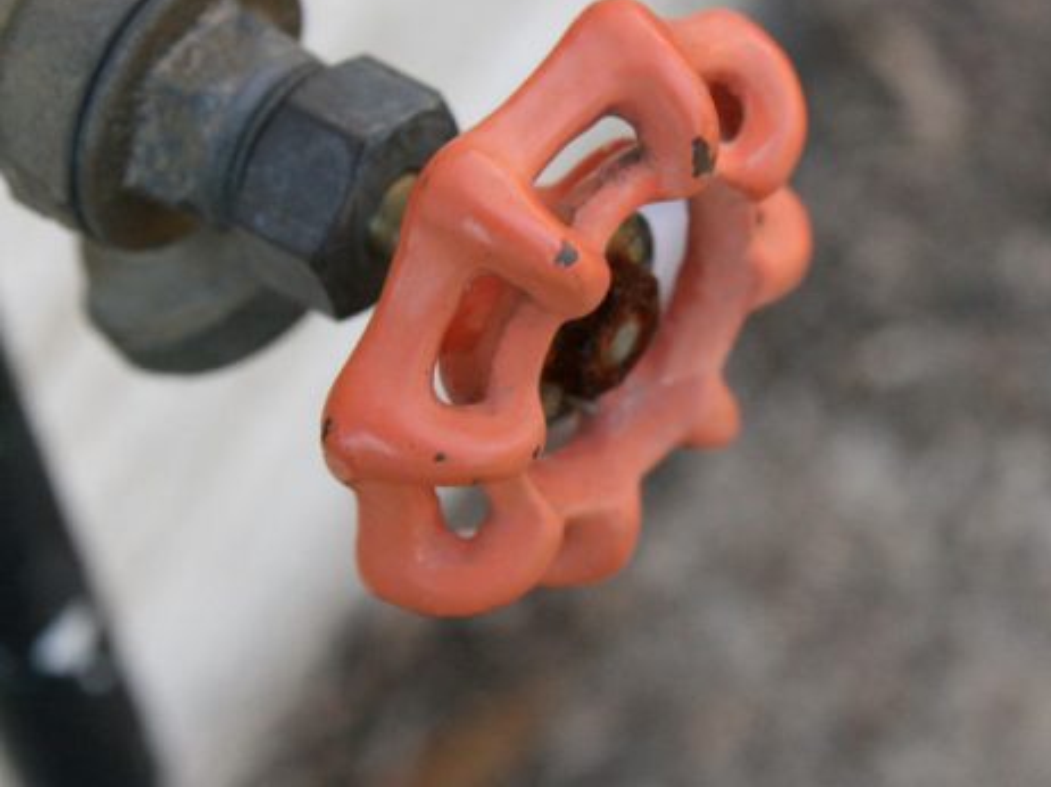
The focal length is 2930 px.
Give me the direct distance from the orange valve handle at pixel (549, 280) to the hex nut fitting at pixel (333, 180). [millimeters] Write numbers in words. -> forty-three millimetres
Give me the direct distance from the spot at (21, 585) to the spot at (519, 544). [millimeters] Write numbers in words. -> one hundred fourteen millimetres
Give me the direct distance from the spot at (212, 290) to the spot at (772, 264). [millimeters] Write numbers in words. -> sixty-six millimetres
Depth of the spot at (212, 290) from the viewer (millimeters)? Write numbers in words. -> two hundred ninety millimetres
